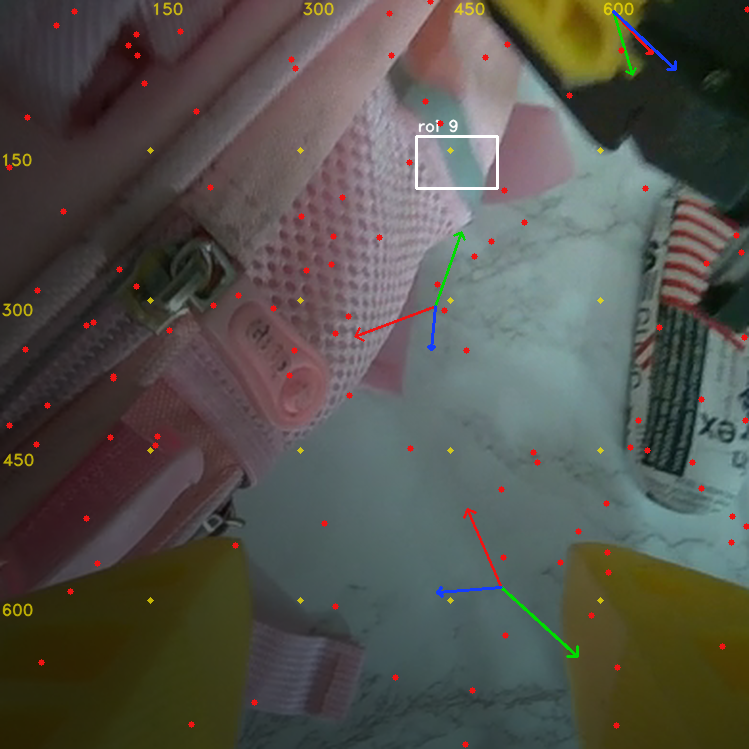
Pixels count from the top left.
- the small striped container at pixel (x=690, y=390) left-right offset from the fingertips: right 0.122m
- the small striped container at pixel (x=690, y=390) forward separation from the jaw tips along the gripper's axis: 0.208m
